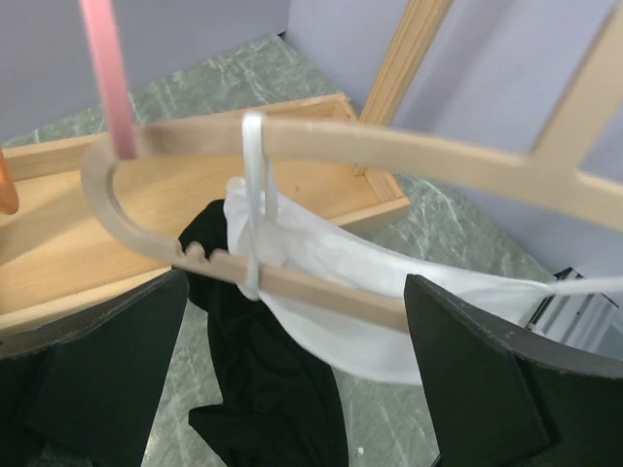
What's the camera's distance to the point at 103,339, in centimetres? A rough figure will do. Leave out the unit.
9
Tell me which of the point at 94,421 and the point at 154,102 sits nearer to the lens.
point at 94,421
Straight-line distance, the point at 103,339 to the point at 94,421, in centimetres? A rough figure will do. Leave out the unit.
2
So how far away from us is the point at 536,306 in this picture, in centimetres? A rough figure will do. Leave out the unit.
59
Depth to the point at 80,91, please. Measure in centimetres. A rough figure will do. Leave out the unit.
58
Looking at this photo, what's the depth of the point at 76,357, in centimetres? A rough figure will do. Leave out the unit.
8
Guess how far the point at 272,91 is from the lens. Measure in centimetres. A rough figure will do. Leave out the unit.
70
